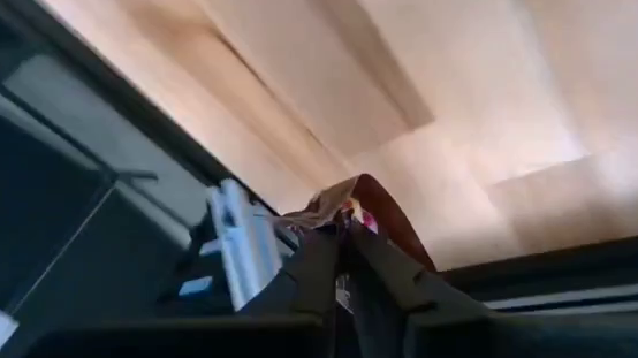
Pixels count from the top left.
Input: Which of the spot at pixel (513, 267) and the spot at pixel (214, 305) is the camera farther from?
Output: the spot at pixel (214, 305)
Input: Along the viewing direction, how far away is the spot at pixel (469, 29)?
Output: 10.7 centimetres
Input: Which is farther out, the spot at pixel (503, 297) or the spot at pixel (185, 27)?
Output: the spot at pixel (503, 297)
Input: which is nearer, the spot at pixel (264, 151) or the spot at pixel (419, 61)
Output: the spot at pixel (419, 61)
